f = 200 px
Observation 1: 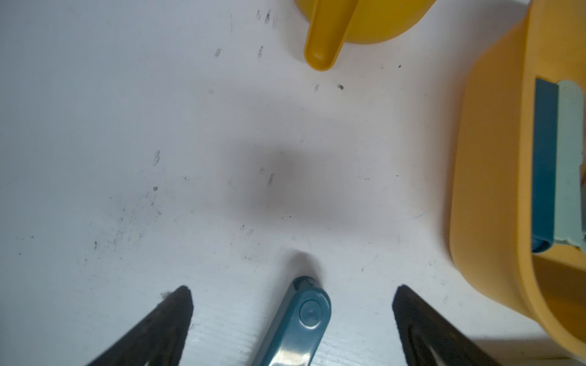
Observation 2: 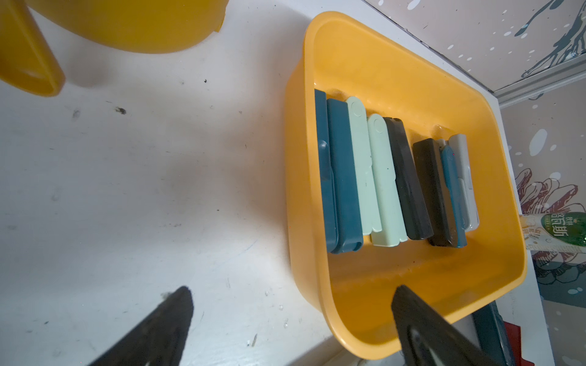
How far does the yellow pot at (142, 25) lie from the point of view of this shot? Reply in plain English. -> The distance from the camera to the yellow pot at (142, 25) is 13.1 cm.
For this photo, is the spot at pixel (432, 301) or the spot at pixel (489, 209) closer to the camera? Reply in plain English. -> Of the spot at pixel (432, 301) and the spot at pixel (489, 209), the one in front from the camera's view is the spot at pixel (432, 301).
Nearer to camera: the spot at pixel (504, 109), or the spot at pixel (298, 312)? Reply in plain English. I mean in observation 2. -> Checking the spot at pixel (504, 109) against the spot at pixel (298, 312), the one with less depth is the spot at pixel (298, 312).
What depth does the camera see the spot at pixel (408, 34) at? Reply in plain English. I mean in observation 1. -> Looking through the camera, the spot at pixel (408, 34) is about 21.6 cm away.
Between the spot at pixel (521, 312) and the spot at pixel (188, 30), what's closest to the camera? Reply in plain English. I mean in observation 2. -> Between the spot at pixel (521, 312) and the spot at pixel (188, 30), the one that comes first in depth is the spot at pixel (188, 30).
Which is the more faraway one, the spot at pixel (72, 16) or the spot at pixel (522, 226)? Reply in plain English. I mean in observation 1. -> Of the spot at pixel (72, 16) and the spot at pixel (522, 226), the more distant from the viewpoint is the spot at pixel (72, 16).
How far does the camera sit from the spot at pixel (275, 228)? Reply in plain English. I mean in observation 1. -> Measured from the camera, the spot at pixel (275, 228) is 17.5 cm away.
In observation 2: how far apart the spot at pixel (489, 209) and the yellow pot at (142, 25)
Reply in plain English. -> Going straight from the spot at pixel (489, 209) to the yellow pot at (142, 25) covers 45.4 cm.
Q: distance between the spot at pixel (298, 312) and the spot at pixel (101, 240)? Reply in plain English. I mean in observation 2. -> The Euclidean distance from the spot at pixel (298, 312) to the spot at pixel (101, 240) measures 15.8 cm.
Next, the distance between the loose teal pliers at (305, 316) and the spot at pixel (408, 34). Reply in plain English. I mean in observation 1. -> distance from the loose teal pliers at (305, 316) to the spot at pixel (408, 34) is roughly 26.9 cm
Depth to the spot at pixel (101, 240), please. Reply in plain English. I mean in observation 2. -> From the look of it, the spot at pixel (101, 240) is 13.1 cm from the camera.
